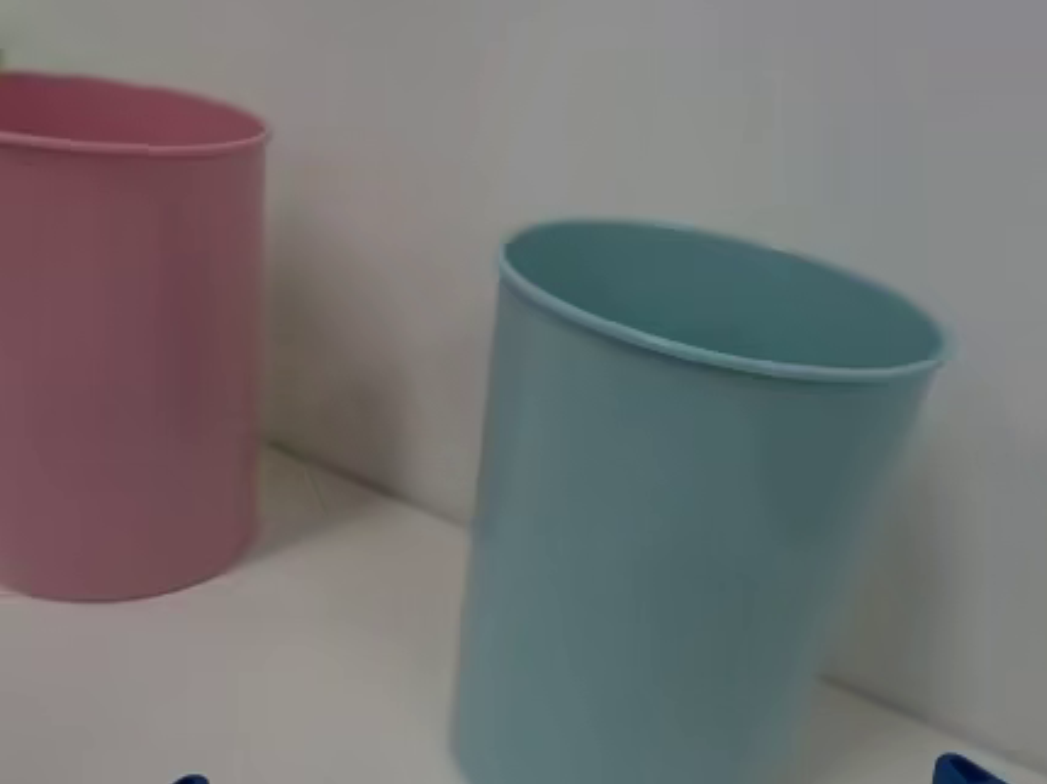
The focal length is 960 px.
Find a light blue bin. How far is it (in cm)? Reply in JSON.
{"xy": [680, 580], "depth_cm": 31.5}
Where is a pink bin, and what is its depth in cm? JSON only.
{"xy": [120, 376], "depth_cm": 42.3}
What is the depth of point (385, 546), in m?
0.56
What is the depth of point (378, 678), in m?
0.46
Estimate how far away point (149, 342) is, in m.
0.42
